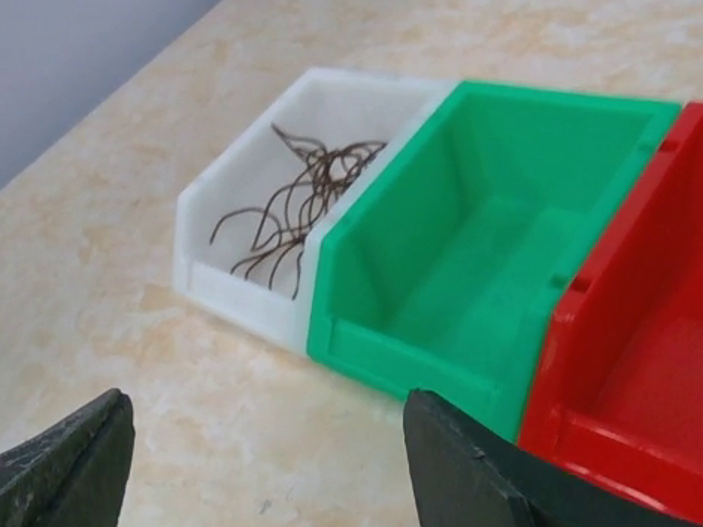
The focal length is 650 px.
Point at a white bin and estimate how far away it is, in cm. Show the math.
Pixel: (342, 106)
Opposite edges: (220, 315), (356, 71)
Size in pixels = √((356 − 220)² + (315 − 71)²) = 279 px
Real size ≈ 18.5 cm
Depth = focal length × real size ÷ size in pixels = 650 × 18.5 ÷ 279 = 43.1 cm
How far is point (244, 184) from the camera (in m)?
0.428
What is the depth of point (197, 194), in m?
0.407
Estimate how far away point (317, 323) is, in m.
0.340
